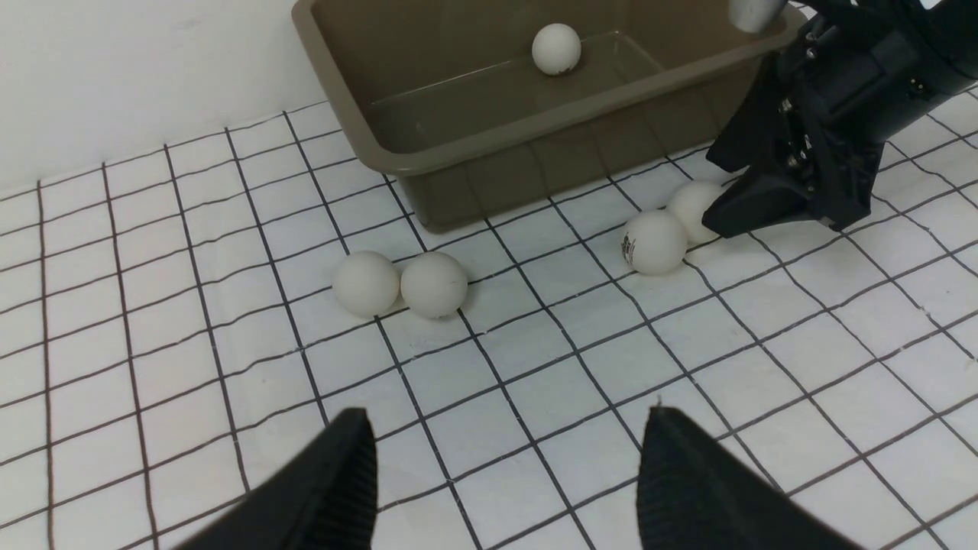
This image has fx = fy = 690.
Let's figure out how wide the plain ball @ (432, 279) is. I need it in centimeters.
4.0
